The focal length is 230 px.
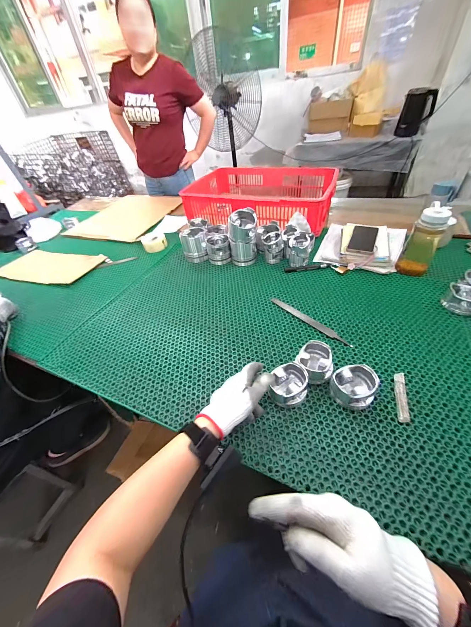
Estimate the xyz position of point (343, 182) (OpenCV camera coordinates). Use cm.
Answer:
(96.4, -116.6, 208.8)

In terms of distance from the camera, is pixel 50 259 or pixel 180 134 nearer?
pixel 50 259

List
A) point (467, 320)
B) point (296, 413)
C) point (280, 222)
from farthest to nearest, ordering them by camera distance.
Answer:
point (280, 222)
point (467, 320)
point (296, 413)

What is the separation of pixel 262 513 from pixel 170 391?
32.7 centimetres

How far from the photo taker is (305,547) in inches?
8.04

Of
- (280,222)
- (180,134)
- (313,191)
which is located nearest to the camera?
(280,222)

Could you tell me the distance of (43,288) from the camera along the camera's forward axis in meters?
0.827

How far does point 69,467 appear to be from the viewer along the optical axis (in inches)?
40.64

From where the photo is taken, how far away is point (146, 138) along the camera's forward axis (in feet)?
4.042

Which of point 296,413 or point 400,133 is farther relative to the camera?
point 400,133

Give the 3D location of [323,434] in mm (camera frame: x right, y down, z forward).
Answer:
(153, 211, 406)

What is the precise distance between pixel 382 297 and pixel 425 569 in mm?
556

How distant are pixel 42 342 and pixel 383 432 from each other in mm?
817

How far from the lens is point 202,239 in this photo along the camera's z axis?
84.0 centimetres

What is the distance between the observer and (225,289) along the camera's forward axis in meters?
0.730

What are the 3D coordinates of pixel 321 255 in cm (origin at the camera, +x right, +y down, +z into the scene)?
(29.2, -19.6, 79.4)

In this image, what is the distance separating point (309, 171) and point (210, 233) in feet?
1.996

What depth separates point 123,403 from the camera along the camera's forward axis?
1.603 feet

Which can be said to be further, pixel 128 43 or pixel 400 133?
pixel 400 133

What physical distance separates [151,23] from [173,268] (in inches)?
42.47

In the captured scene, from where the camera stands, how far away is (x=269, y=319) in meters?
0.616

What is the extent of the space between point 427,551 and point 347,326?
388 mm

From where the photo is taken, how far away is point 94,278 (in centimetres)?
85.5
